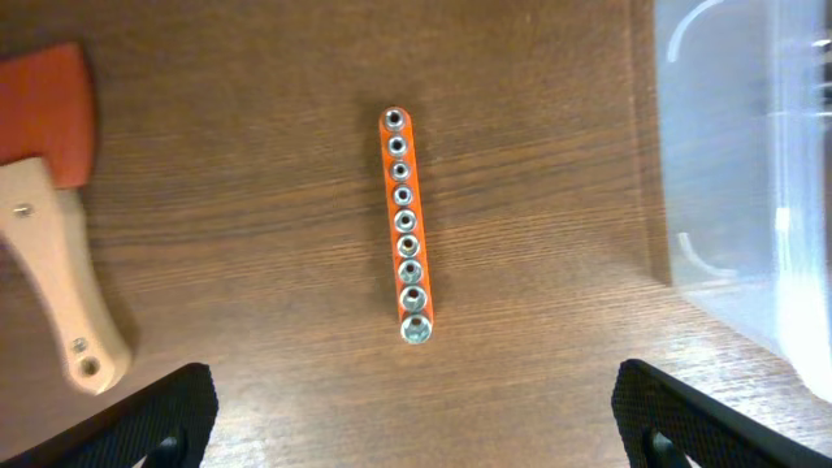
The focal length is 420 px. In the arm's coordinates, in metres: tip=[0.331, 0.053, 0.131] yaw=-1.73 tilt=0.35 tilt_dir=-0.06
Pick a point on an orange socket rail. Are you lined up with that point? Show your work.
Orange socket rail: pixel (411, 273)
Going straight down, the gripper lands at: (423, 274)
Gap right in the picture ~ -0.006 m
Gap up in the picture ~ 0.000 m
Picture right, in the arm's axes = (cos(yaw), sin(yaw)) = (cos(-1.73), sin(-1.73)) = (-0.159, -0.987)
Picture up, in the arm's axes = (-sin(yaw), cos(yaw)) = (0.987, -0.159)
Move = gap right * picture right + gap up * picture up = -0.006 * (-0.159, -0.987) + 0.000 * (0.987, -0.159) = (0.001, 0.006) m
Target = tip + move = (0.331, 0.053) + (0.001, 0.006) = (0.332, 0.059) m
Distance to move = sqrt(0.001**2 + 0.006**2) = 0.006 m
Lined up (within 0.02 m)? 0.006 < 0.02, so yes
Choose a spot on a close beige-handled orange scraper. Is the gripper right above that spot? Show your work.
Close beige-handled orange scraper: pixel (47, 125)
Going straight down, the gripper lands at: (423, 274)
Gap right in the picture ~ -0.194 m
Gap up in the picture ~ 0.073 m
Picture right, in the arm's axes = (cos(yaw), sin(yaw)) = (cos(-1.73), sin(-1.73)) = (-0.159, -0.987)
Picture up, in the arm's axes = (-sin(yaw), cos(yaw)) = (0.987, -0.159)
Move = gap right * picture right + gap up * picture up = -0.194 * (-0.159, -0.987) + 0.073 * (0.987, -0.159) = (0.103, 0.180) m
Target = tip + move = (0.331, 0.053) + (0.103, 0.180) = (0.434, 0.233) m
Distance to move = sqrt(0.103**2 + 0.180**2) = 0.207 m
Lined up (within 0.02 m)? 0.207 >= 0.02, so no
